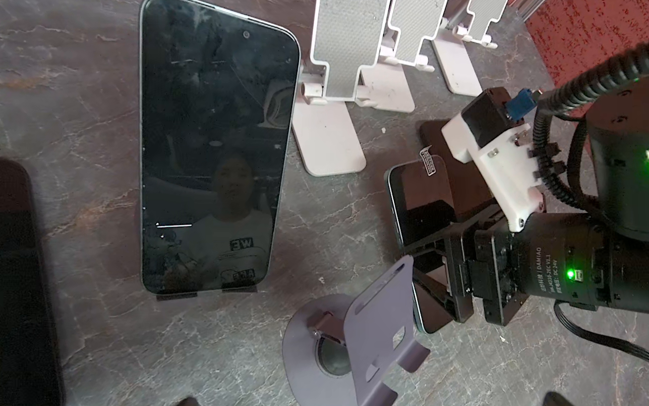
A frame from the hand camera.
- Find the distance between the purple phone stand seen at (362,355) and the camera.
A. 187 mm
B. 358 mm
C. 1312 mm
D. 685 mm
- A
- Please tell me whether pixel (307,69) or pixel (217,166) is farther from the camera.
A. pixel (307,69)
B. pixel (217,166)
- A
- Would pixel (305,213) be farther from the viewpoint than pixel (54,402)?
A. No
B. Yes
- B
